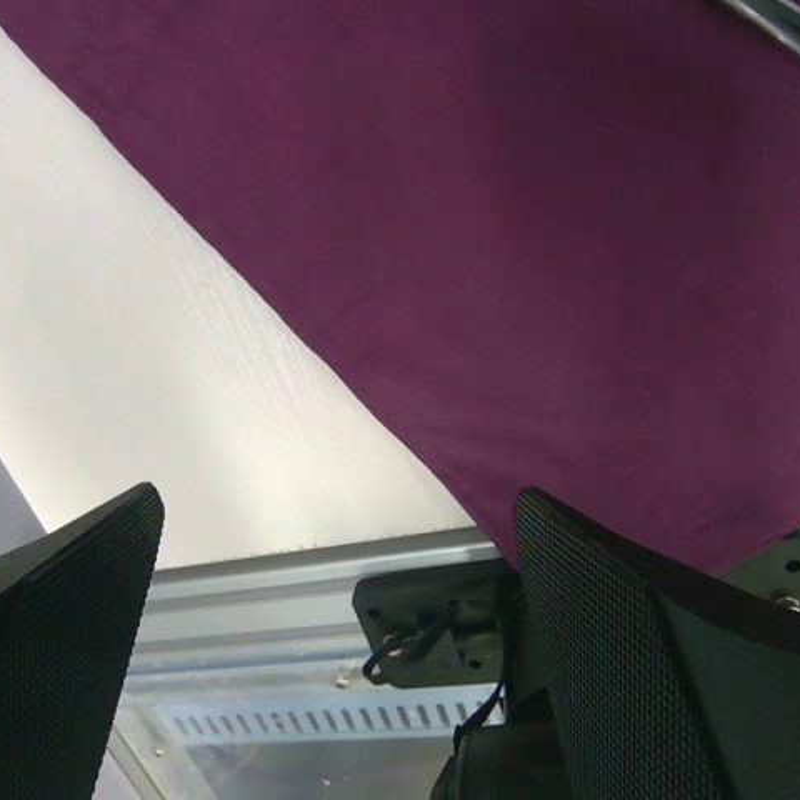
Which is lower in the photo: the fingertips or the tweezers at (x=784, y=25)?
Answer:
the fingertips
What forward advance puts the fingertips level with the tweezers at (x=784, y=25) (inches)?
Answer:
roughly 4.8 in
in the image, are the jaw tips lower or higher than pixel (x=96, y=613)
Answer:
higher
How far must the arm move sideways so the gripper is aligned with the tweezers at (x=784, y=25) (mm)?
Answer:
128 mm to the right
